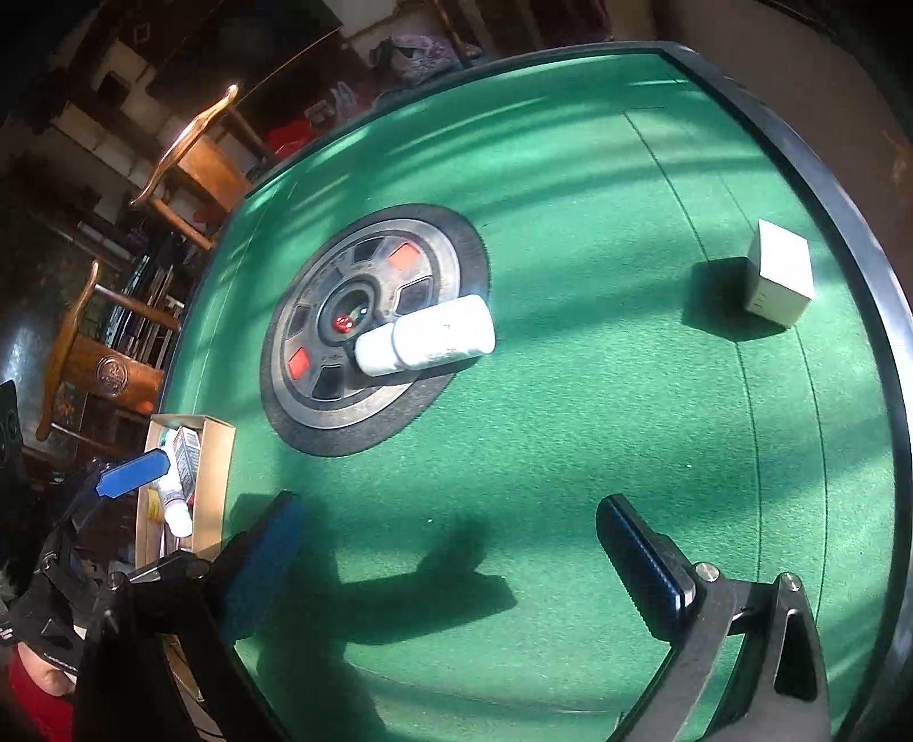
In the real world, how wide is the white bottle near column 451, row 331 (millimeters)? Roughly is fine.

around 32 mm

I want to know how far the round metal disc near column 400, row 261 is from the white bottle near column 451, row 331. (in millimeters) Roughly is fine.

around 116 mm

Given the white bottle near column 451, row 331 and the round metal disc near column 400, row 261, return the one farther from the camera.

the round metal disc

